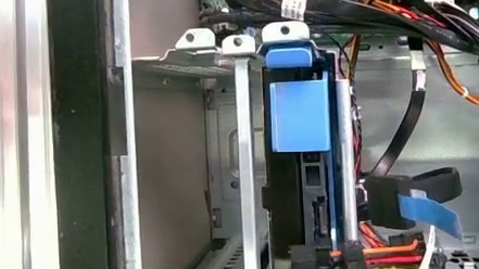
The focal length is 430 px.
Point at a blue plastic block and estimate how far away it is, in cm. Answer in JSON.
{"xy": [299, 102], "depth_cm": 15.9}
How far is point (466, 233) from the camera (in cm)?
30.5
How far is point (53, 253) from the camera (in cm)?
33.3
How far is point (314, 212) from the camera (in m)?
0.16
